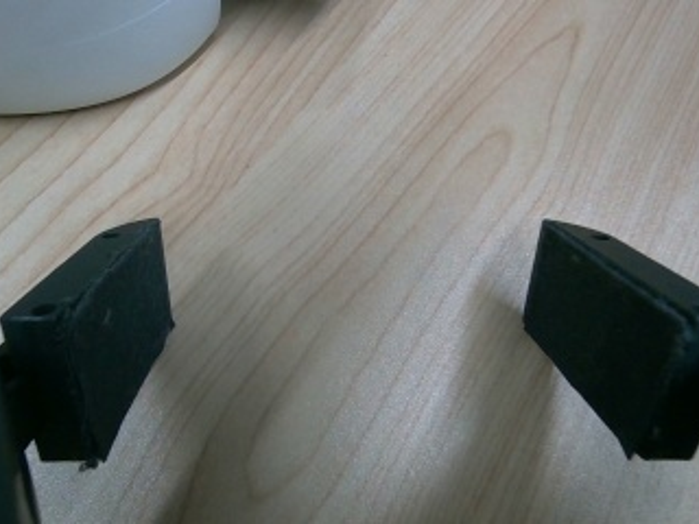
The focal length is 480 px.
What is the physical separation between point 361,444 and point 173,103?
9.8 centimetres

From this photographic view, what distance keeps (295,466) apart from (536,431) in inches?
1.90

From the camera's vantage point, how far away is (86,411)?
65 mm

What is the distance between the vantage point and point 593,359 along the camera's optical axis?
7.5 centimetres

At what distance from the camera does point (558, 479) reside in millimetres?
94

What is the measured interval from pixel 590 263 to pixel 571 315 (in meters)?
0.011

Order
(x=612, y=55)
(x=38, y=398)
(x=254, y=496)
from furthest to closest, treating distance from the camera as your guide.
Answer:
1. (x=612, y=55)
2. (x=254, y=496)
3. (x=38, y=398)

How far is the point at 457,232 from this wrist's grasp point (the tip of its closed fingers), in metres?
0.025

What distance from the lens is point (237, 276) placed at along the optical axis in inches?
4.17

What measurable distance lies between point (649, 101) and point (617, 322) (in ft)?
0.317

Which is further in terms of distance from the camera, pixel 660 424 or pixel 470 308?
pixel 470 308

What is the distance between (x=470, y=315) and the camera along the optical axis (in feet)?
0.350

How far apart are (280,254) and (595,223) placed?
0.076 m

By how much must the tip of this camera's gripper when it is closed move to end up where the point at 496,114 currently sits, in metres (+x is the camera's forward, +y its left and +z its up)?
(0.019, -0.038, 0.042)

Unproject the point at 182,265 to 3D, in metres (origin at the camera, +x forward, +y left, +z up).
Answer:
(0.106, 0.038, -0.001)

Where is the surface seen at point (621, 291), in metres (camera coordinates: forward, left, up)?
(0.068, -0.037, -0.004)

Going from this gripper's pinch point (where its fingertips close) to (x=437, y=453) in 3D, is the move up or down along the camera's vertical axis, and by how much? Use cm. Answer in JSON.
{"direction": "down", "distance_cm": 3.5}

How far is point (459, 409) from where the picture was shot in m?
0.098

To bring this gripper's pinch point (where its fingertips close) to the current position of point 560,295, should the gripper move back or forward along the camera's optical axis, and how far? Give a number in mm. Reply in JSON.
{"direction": "back", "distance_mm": 29}

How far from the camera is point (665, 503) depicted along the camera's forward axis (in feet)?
0.307

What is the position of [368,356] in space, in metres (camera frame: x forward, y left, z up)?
(0.101, -0.004, -0.020)

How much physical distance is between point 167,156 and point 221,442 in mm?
71

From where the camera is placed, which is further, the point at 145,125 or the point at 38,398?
the point at 145,125

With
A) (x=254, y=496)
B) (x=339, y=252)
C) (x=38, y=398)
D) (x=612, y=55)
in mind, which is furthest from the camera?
(x=612, y=55)

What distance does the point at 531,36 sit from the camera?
14.4cm

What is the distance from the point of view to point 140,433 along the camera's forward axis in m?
0.091

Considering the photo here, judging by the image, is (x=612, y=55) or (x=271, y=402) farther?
(x=612, y=55)
